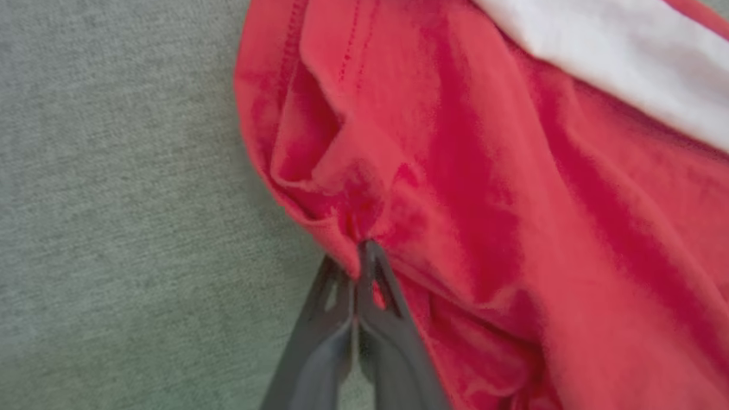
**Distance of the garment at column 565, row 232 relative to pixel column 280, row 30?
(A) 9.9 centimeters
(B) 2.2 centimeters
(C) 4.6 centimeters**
A

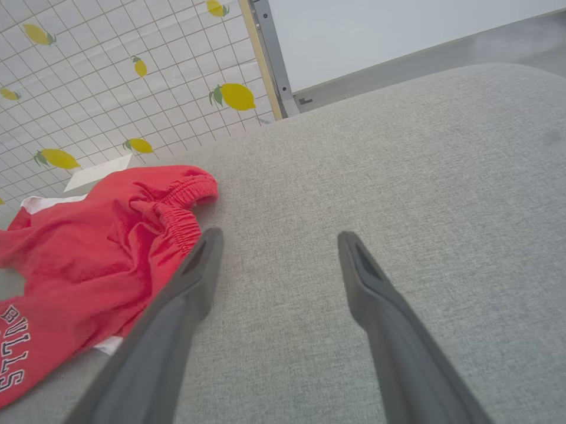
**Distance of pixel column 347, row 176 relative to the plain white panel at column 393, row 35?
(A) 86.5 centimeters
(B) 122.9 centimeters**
A

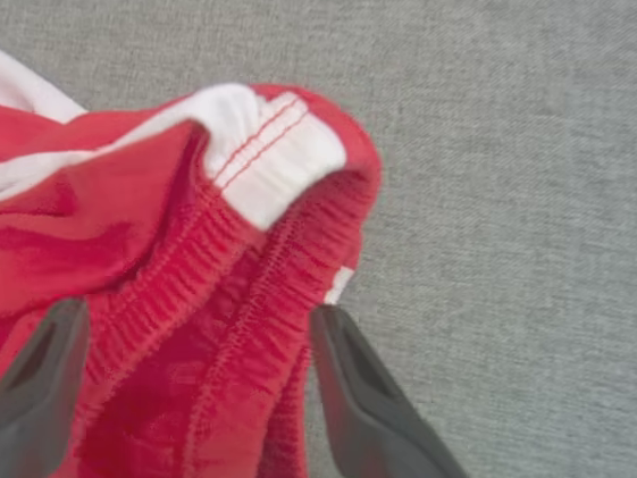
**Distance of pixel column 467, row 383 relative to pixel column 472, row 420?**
0.9 centimeters

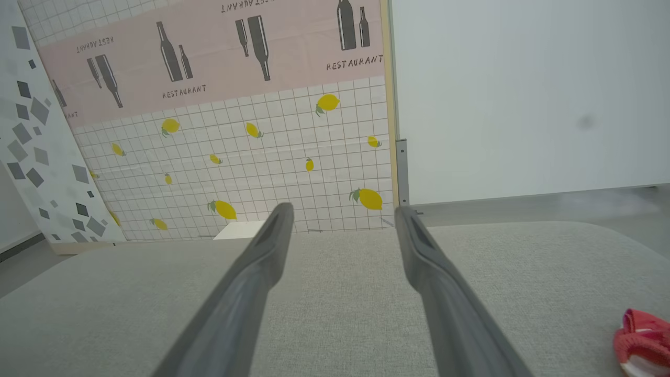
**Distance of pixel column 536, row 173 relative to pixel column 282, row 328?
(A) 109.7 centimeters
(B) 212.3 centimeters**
A

